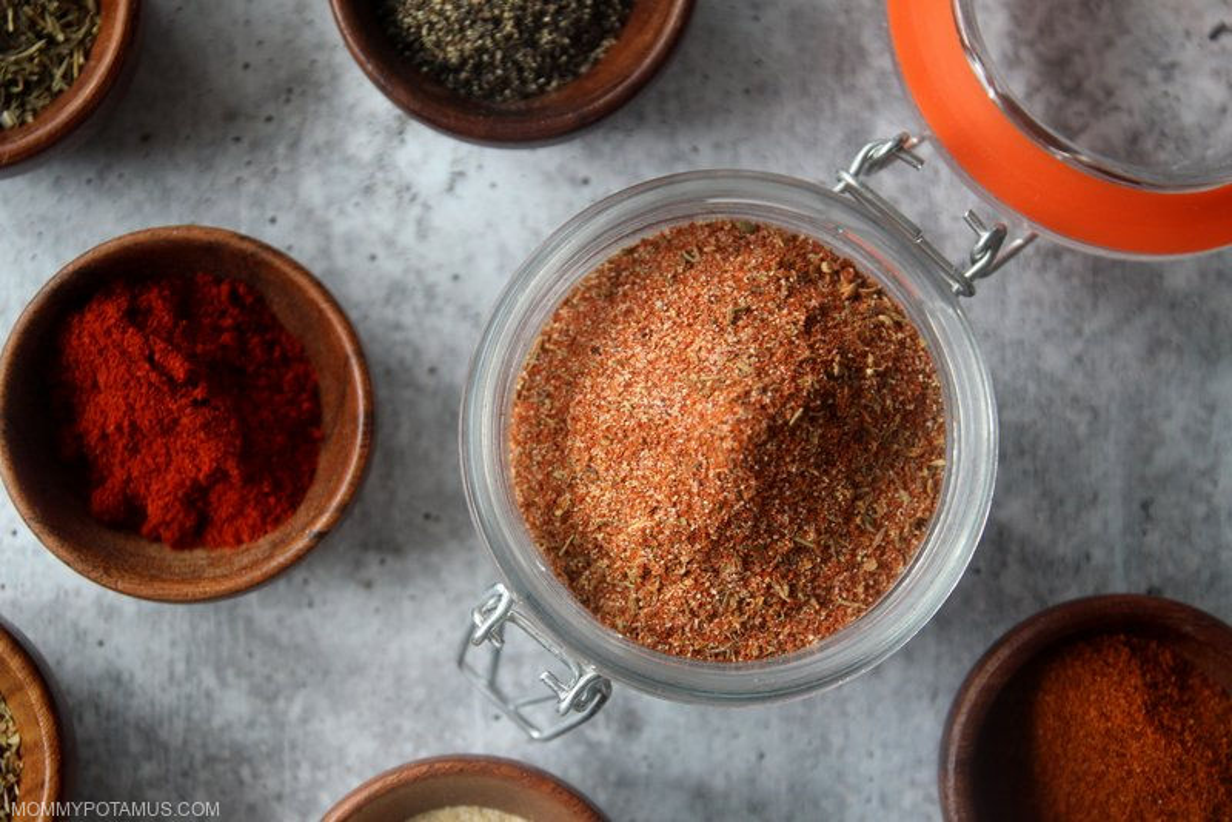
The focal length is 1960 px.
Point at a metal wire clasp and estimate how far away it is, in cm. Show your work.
Pixel: (901, 223)
Opposite edges: (855, 159), (995, 270)
Apparent size = √((995 - 855)² + (270 - 159)²) = 179 px
Physical size ≈ 3.3 cm
Depth = focal length · physical size / apparent size = 1960 · 3.3 / 179 = 36.1 cm
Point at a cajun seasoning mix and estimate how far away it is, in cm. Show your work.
Pixel: (729, 441)
Opposite edges: (723, 659), (732, 222)
Apparent size = √((732 - 723)² + (659 - 222)²) = 437 px
Physical size ≈ 7.7 cm
Depth = focal length · physical size / apparent size = 1960 · 7.7 / 437 = 34.5 cm
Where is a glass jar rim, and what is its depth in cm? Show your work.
Pixel: (877, 263)
Opposite edges: (521, 268), (946, 596)
Apparent size = √((946 - 521)² + (596 - 268)²) = 537 px
Physical size ≈ 9.6 cm
Depth = focal length · physical size / apparent size = 1960 · 9.6 / 537 = 35.0 cm
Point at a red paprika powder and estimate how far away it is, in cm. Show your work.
Pixel: (187, 410)
Opposite edges: (94, 296), (276, 524)
Apparent size = √((276 - 94)² + (524 - 296)²) = 292 px
Physical size ≈ 5.5 cm
Depth = focal length · physical size / apparent size = 1960 · 5.5 / 292 = 36.9 cm
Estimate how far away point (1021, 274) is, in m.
0.39
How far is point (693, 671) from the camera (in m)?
0.35
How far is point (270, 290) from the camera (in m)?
0.38
